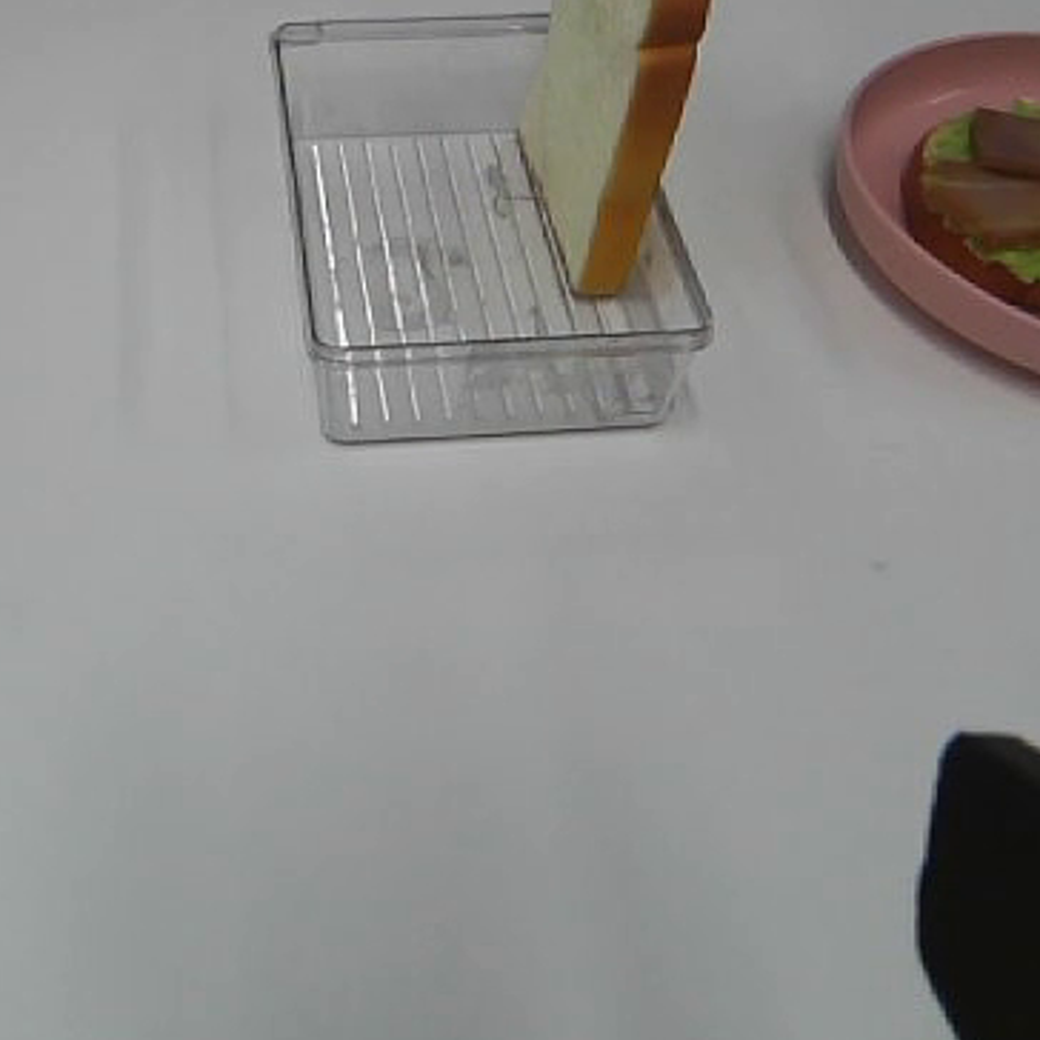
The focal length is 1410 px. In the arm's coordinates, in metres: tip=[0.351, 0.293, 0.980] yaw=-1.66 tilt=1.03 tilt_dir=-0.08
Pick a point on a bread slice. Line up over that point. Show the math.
Bread slice: pixel (630, 7)
Going straight down, the gripper lands: below the image
Error right in the image ≈ 0.091 m
Error up in the image ≈ 0.357 m
Image right, in the arm's axes = (cos(yaw), sin(yaw)) = (cos(-1.66), sin(-1.66)) = (-0.089, -0.996)
Image up, in the arm's axes = (-sin(yaw), cos(yaw)) = (0.996, -0.089)
Move = error right · image right + error up · image up = 0.091 · (-0.089, -0.996) + 0.357 · (0.996, -0.089) = (0.347, -0.122) m
New position = tip + move = (0.351, 0.293) + (0.347, -0.122) = (0.698, 0.171) m
Distance to move = √(0.347² + (-0.122)²) = 0.368 m
Already lined up (within 0.02 m)? 0.368 ≥ 0.02, so no
